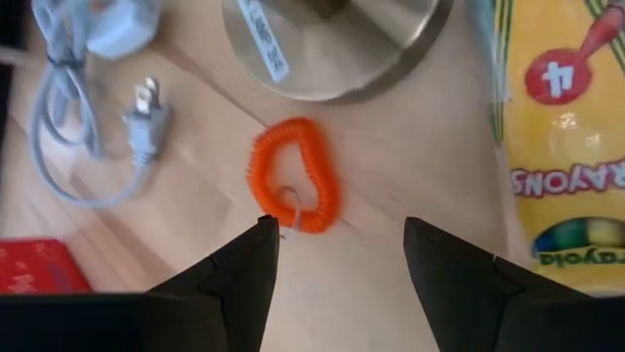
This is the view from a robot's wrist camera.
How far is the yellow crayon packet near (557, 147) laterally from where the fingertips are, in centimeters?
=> Right 5.7 centimeters.
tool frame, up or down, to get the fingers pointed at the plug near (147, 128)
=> Up.
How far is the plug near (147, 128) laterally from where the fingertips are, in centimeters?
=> Left 10.4 centimeters.
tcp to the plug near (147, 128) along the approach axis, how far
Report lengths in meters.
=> 0.079 meters.
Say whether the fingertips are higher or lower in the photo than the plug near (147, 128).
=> Lower.
